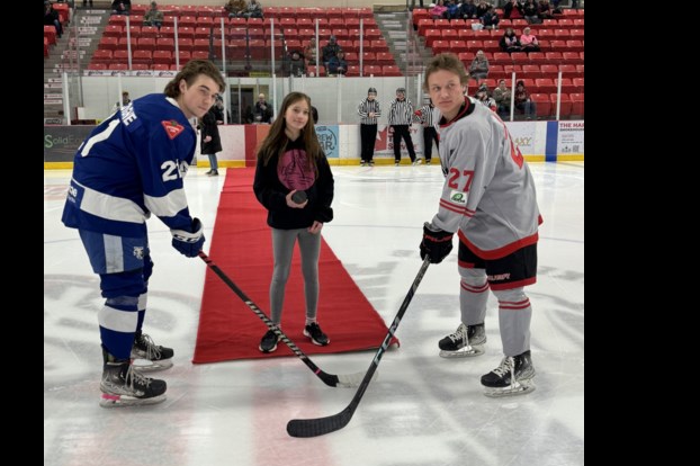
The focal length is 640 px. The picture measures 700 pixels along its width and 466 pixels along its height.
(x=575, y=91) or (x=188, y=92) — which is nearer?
(x=188, y=92)

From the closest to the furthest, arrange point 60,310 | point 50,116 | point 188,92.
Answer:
point 188,92, point 60,310, point 50,116

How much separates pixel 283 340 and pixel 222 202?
444cm

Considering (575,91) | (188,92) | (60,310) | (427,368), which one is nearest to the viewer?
(188,92)

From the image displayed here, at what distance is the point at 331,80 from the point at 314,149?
926 cm

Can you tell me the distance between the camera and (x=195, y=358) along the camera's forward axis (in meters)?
2.97

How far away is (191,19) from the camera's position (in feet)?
43.1

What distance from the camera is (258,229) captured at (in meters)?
5.68

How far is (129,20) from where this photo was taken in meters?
13.1

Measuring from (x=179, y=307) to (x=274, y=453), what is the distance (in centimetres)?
174

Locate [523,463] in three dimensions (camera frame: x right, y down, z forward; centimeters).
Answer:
(57, 75, 215)

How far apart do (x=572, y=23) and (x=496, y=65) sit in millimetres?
3893

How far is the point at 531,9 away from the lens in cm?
1656

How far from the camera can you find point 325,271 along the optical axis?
4411mm

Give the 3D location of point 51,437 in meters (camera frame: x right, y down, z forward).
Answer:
(-1.07, 0.73, 2.25)

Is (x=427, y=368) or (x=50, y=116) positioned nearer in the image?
(x=427, y=368)

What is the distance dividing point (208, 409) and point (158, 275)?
2040mm

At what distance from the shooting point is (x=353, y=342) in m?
3.20

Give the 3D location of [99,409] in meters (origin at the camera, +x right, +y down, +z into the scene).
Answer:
(-0.99, 0.70, 2.49)

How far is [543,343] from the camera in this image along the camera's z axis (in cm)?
327

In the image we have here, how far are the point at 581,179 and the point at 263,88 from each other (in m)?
5.81

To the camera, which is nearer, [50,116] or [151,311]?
[151,311]

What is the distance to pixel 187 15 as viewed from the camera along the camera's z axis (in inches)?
565
